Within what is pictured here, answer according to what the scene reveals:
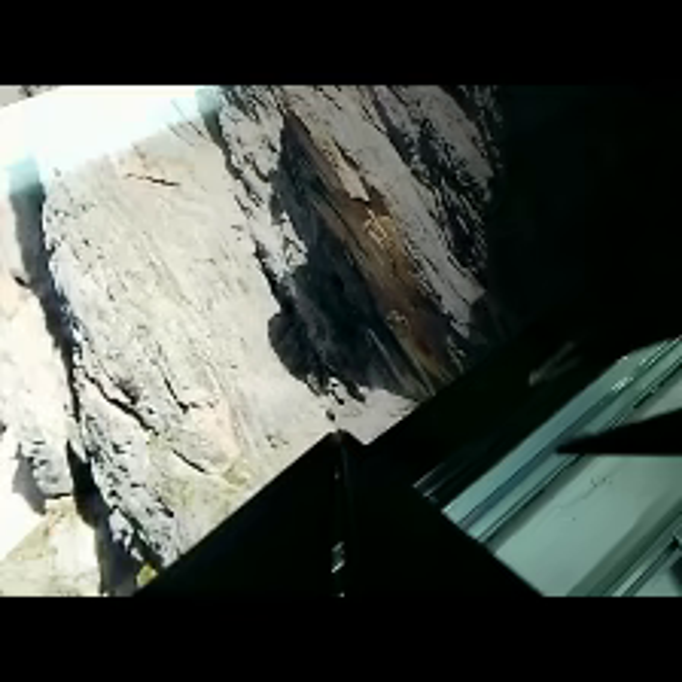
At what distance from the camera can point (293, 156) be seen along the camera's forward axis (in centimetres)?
47.7

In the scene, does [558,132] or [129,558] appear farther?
[558,132]

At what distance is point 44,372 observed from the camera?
39.8cm

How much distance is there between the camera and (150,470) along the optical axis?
16.32 inches

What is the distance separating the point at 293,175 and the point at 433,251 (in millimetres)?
114

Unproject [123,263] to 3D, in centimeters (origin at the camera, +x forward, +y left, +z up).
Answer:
(42.2, 11.3, 5.1)

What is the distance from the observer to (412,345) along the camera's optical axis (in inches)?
19.59

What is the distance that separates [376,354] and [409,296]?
49 millimetres

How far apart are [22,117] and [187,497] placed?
23.5cm

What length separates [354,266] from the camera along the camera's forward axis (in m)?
0.487

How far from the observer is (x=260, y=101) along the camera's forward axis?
47.1 cm

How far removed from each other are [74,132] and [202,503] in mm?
226

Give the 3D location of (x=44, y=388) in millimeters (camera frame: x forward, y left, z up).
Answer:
(397, 150, -20)

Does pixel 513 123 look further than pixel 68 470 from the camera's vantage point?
Yes

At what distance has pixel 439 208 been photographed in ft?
1.709

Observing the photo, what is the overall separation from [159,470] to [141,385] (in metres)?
0.050

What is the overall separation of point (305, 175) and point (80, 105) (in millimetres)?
144

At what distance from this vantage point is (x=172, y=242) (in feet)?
1.425

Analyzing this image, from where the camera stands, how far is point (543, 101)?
569mm

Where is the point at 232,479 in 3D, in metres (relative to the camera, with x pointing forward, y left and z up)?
(0.433, 0.051, -0.076)
